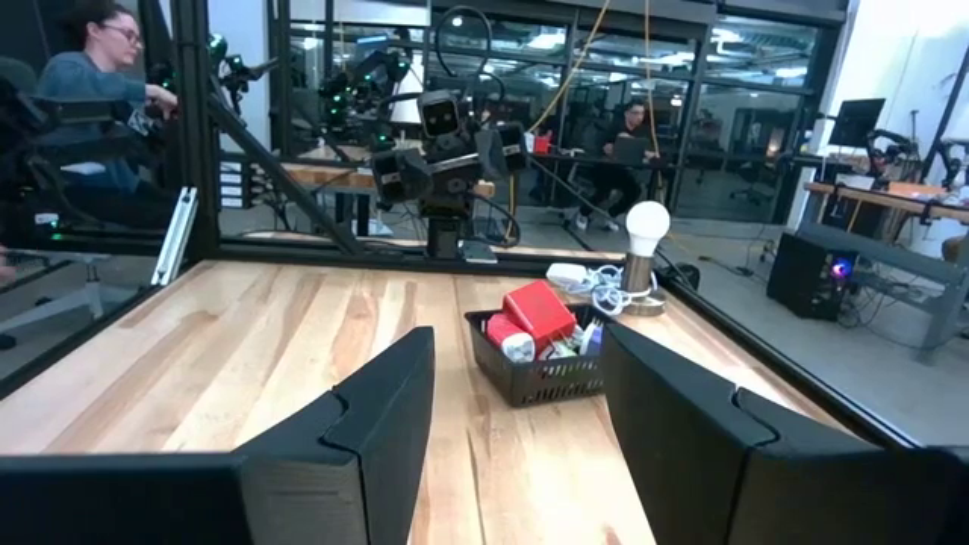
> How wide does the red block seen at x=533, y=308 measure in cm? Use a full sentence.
To fit around the red block seen at x=533, y=308, the fingers should spread 5.9 centimeters.
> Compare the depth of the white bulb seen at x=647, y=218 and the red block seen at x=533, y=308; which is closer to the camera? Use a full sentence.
Checking the white bulb seen at x=647, y=218 against the red block seen at x=533, y=308, the one with less depth is the red block.
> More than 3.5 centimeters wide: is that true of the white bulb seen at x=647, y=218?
yes
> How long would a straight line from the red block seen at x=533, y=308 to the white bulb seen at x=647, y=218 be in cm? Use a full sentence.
The direct distance between the red block seen at x=533, y=308 and the white bulb seen at x=647, y=218 works out to 31.1 centimeters.
